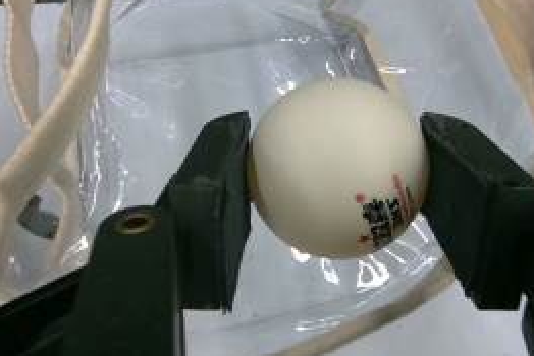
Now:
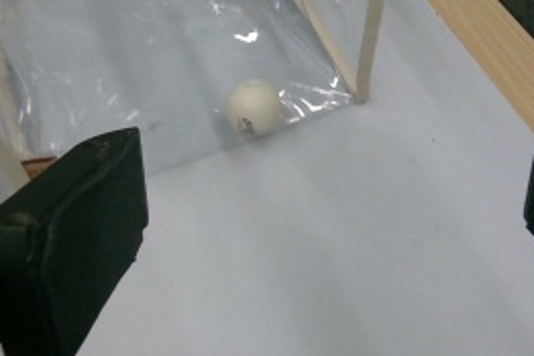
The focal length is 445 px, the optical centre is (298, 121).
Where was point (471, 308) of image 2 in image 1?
out of view
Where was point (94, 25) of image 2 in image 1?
[181, 119]
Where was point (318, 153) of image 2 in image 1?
[405, 331]
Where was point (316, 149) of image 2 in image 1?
[403, 326]
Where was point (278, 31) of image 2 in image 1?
hidden
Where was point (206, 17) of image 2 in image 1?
hidden
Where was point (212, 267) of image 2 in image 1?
out of view
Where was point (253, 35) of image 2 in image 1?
hidden
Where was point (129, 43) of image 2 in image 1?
hidden
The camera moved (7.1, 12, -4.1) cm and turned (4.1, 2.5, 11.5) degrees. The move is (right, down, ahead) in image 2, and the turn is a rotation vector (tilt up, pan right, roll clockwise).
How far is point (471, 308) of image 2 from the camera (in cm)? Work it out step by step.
Same point in image 1: out of view, so can't triangulate
Depth ≈ 27.9 cm
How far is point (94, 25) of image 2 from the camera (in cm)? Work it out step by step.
Same point in image 1: (181, 119)
Lens distortion: small
Corrected for the turn = (181, 119) rotated by (-4.1, -2.5, -11.5) degrees = (165, 177)
Disparity in y = 177 - 25 = 152 px
Pixels from centre = 177 - 121 = 56 px
Depth = (focal length · move down - pixels from centre · move ahead) / disparity = (445 · 12 - 56 · (-4.1)) / 152 = (5340 - (-229.6)) / 152 = 5569.6 / 152 = 36.6 cm
